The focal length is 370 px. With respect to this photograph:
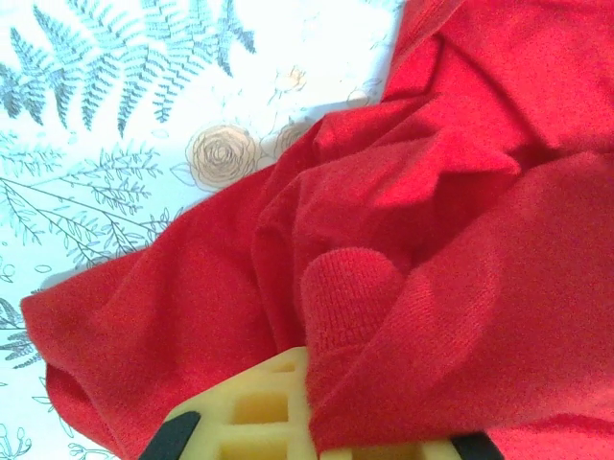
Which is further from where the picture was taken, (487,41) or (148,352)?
(487,41)

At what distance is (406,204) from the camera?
0.479 ft

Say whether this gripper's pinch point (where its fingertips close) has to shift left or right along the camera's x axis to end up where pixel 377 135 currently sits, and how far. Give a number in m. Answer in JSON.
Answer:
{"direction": "right", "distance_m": 0.032}

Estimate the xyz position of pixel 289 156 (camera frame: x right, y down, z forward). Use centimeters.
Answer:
(-1.1, -3.8, 19.1)

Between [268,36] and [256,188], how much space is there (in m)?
0.09

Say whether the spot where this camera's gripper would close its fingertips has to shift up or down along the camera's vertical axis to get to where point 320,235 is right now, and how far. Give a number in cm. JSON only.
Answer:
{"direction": "up", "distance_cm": 3.3}

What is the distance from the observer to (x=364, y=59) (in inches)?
8.32

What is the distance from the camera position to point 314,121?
0.20 m

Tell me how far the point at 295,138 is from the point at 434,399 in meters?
0.16

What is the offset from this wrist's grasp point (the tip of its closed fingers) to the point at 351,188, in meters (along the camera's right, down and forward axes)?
(0.014, -0.051, 0.050)

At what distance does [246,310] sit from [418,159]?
0.10 meters

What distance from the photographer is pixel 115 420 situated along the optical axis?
14.1 cm

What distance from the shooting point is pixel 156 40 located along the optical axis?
208 millimetres

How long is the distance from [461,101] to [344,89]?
6.3 centimetres

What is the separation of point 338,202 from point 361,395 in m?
0.09

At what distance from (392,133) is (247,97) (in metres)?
0.08

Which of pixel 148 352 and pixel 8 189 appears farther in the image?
pixel 8 189

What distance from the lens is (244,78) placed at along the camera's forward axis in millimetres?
207

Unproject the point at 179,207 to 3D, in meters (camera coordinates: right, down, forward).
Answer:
(-0.068, -0.012, 0.194)

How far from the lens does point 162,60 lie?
207mm

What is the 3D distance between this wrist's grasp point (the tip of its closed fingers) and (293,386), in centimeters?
2.3

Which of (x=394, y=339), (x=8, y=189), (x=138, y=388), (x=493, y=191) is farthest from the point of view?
(x=8, y=189)

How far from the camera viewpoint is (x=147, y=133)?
19.9 centimetres

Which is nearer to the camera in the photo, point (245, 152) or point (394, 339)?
point (394, 339)

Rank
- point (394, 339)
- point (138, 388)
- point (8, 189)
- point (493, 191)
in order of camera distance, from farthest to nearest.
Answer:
point (8, 189), point (493, 191), point (138, 388), point (394, 339)

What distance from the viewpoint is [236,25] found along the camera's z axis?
0.21m

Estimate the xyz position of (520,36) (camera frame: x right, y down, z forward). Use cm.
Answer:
(12.1, -11.1, 21.2)
